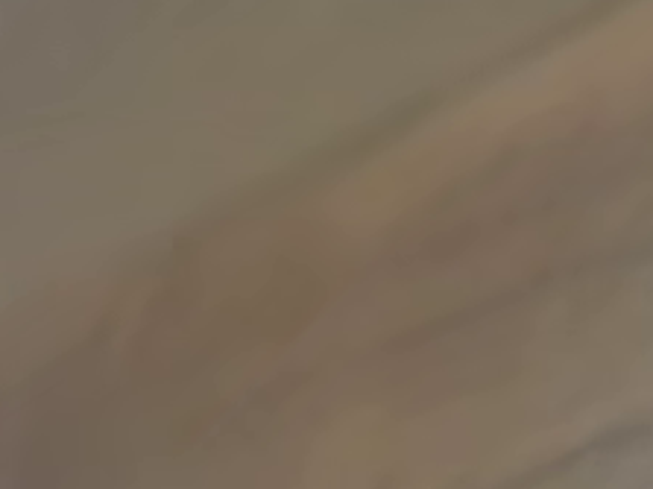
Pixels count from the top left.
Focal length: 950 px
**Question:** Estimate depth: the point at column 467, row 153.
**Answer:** It's 0.589 m away.

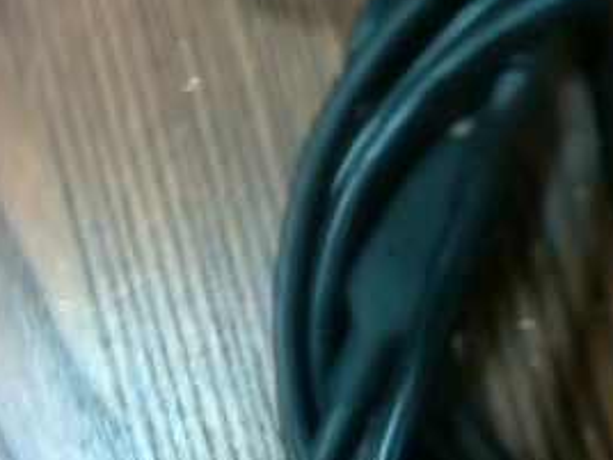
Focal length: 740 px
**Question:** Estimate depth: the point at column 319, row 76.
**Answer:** It's 0.114 m away.

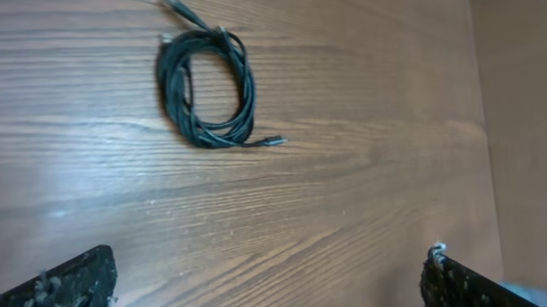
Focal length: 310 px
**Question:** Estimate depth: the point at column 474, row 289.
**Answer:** It's 0.072 m away.

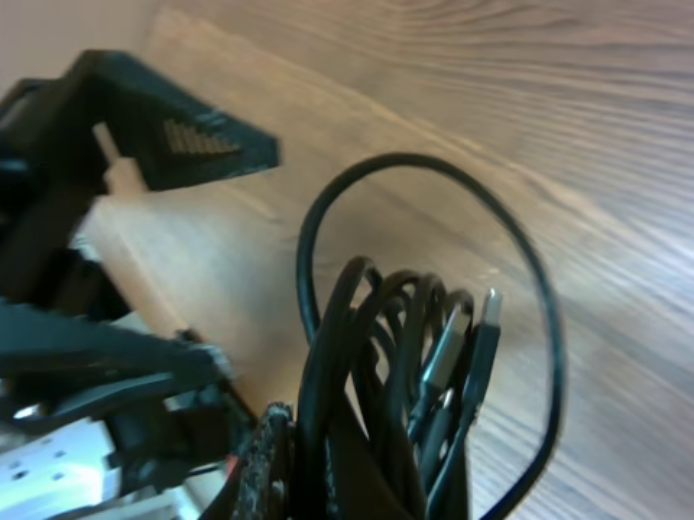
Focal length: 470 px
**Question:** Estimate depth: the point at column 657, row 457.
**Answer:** It's 0.321 m away.

